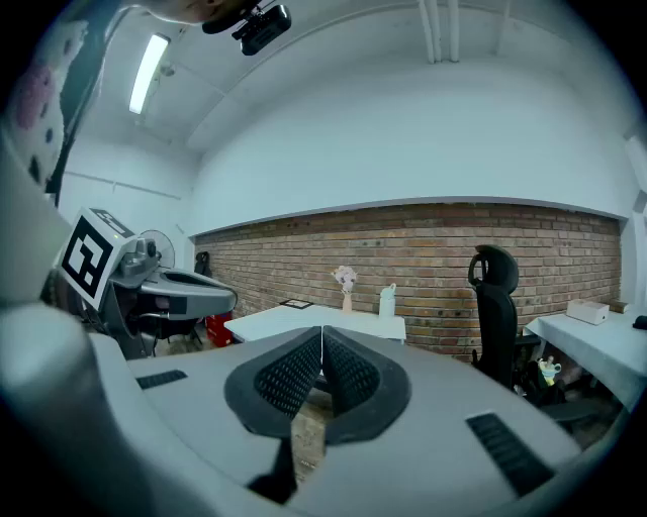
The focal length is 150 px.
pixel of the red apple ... Red apple not visible
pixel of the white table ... (304, 319)
